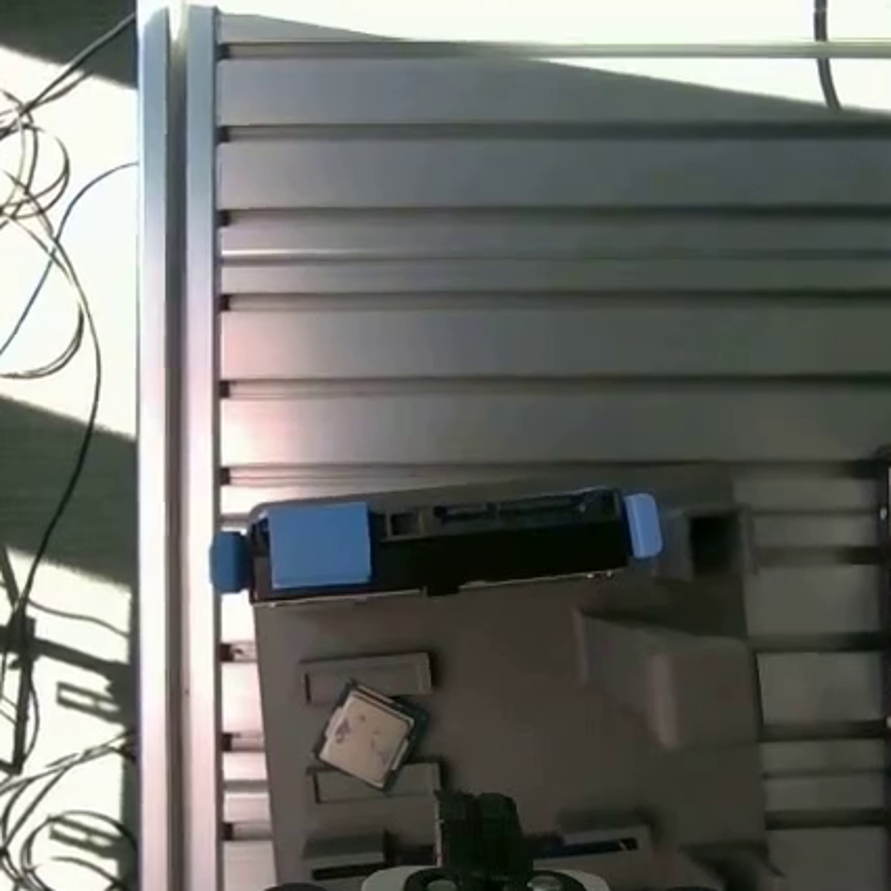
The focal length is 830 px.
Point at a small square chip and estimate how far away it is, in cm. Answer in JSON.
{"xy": [367, 741], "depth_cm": 35.1}
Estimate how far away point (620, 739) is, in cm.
36.7
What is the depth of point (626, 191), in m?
0.383
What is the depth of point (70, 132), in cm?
122.6
